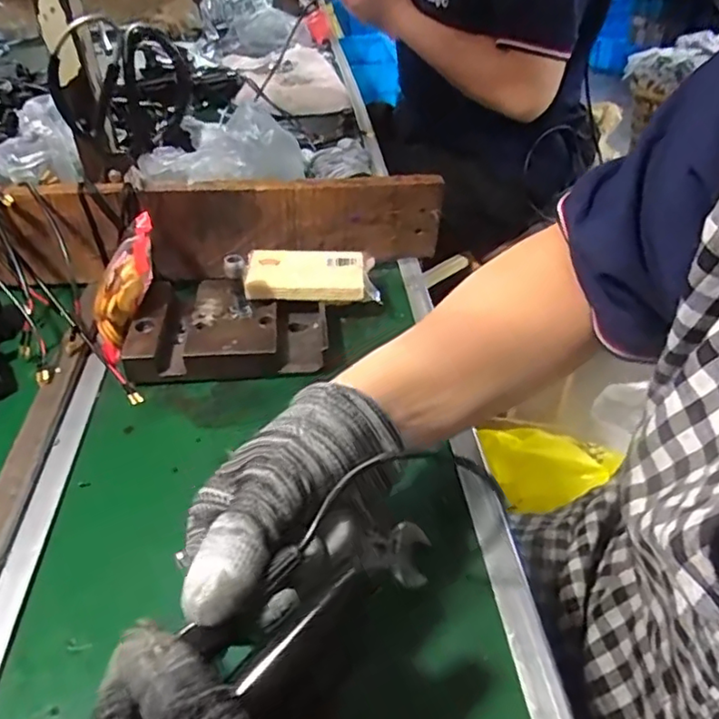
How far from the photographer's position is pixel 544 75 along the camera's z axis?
0.745 meters

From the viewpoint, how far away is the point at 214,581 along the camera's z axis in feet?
0.693

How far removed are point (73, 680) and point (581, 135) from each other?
982 millimetres

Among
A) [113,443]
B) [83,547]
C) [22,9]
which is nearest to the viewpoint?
[83,547]

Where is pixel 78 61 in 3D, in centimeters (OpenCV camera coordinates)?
(-20.8, -22.0, 43.0)

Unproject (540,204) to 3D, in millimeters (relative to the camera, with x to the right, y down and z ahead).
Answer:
(279, -241, 954)

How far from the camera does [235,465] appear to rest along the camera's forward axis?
0.848ft

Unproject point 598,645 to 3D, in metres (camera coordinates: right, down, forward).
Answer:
(0.129, 0.155, 0.341)

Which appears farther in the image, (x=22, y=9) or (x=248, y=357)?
(x=22, y=9)

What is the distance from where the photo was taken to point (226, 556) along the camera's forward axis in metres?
0.218

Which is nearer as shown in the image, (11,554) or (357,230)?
(11,554)

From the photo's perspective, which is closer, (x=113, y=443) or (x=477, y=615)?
(x=477, y=615)

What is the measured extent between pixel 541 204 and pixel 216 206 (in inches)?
24.61

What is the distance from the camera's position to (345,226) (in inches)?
20.47

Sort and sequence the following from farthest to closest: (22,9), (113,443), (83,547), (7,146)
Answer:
(22,9) → (7,146) → (113,443) → (83,547)

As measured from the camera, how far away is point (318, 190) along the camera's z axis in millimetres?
496

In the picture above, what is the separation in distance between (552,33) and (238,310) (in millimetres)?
545

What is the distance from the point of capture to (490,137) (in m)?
0.878

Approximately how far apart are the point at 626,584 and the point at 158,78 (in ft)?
2.919

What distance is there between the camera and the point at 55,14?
1.345ft

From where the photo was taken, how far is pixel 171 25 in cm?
135.2

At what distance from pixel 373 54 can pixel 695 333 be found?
1910 mm

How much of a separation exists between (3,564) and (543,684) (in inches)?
11.28
